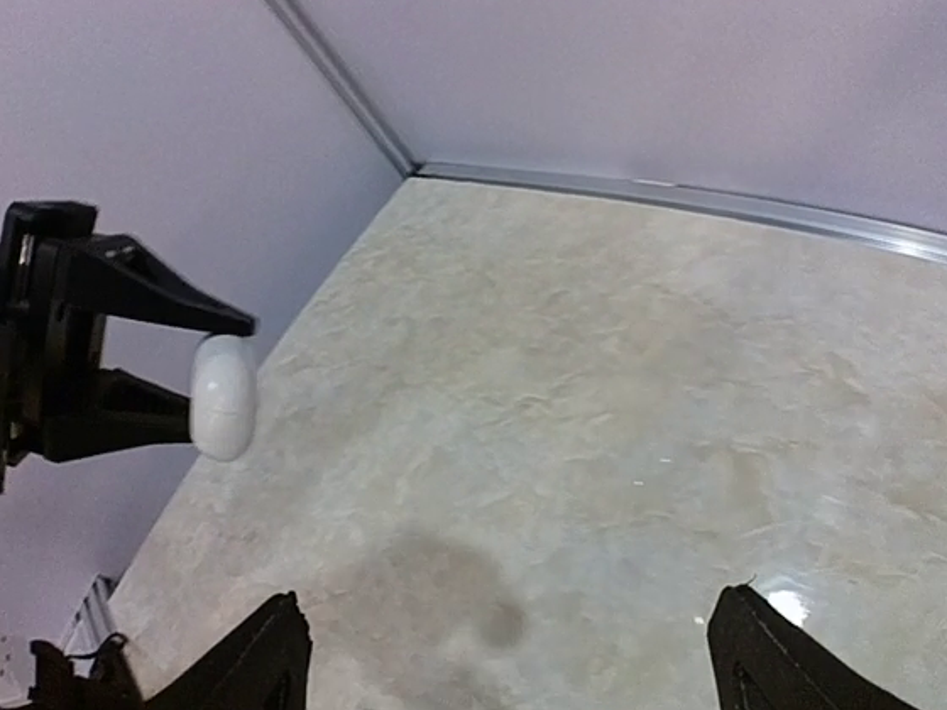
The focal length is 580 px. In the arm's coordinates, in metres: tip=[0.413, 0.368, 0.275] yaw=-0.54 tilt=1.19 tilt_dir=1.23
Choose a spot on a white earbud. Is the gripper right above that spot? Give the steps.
White earbud: at (224, 365)
Spot straight below the gripper: (721, 685)
Error right in the picture ≈ -0.100 m
Error up in the picture ≈ 0.088 m
Picture right, in the arm's axes = (cos(yaw), sin(yaw)) = (cos(-0.54), sin(-0.54)) = (0.858, -0.514)
Picture up, in the arm's axes = (-sin(yaw), cos(yaw)) = (0.514, 0.858)
Move = error right · picture right + error up · picture up = -0.100 · (0.858, -0.514) + 0.088 · (0.514, 0.858) = (-0.041, 0.127) m
Target = tip + move = (0.413, 0.368) + (-0.041, 0.127) = (0.372, 0.495) m
Distance to move = √((-0.041)² + 0.127²) = 0.133 m
Lined up (within 0.02 m)? 0.133 ≥ 0.02, so no
